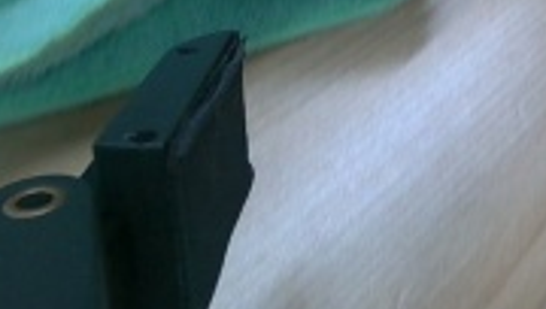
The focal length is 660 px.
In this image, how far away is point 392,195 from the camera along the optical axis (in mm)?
164

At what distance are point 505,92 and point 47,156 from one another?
119 millimetres

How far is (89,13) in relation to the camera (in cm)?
15.5

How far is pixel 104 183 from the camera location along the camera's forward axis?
0.274 ft

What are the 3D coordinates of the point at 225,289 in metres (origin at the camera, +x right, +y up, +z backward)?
(-0.010, -0.031, -0.159)

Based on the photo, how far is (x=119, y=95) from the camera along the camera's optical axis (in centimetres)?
18.0

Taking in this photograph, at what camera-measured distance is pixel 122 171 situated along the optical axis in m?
0.082

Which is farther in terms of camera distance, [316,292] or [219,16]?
[219,16]

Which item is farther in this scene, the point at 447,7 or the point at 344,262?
the point at 447,7

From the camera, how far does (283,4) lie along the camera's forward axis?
7.10 inches

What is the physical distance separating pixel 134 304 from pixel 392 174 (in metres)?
0.091

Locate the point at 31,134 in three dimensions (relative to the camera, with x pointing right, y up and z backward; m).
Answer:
(-0.060, 0.006, -0.178)

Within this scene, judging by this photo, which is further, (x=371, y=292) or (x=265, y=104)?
(x=265, y=104)

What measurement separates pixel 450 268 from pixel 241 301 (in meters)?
0.049

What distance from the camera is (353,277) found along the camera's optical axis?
0.157 m

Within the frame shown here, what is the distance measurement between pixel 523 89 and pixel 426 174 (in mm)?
37

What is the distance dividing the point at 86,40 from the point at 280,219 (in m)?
0.063

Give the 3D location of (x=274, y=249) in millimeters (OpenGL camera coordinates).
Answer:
(1, -22, -161)

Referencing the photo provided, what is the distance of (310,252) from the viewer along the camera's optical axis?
16.0cm

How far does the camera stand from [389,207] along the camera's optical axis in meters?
0.162
